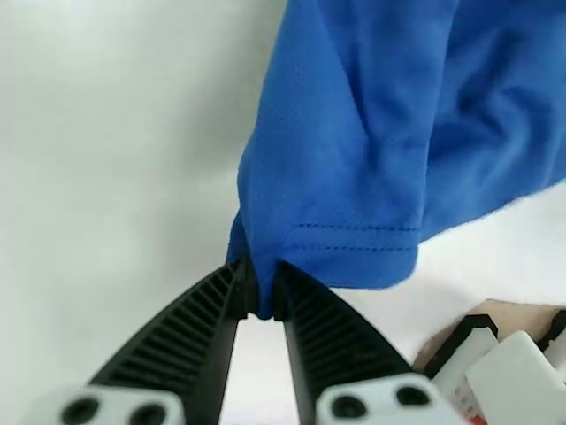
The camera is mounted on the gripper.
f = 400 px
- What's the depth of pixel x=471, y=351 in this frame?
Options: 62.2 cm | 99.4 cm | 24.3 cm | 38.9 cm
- 24.3 cm
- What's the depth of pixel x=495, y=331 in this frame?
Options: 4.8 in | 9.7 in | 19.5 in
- 9.7 in
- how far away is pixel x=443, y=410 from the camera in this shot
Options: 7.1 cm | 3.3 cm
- 7.1 cm
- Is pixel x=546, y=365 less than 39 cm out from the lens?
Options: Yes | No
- Yes
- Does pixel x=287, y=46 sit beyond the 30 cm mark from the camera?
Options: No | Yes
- No
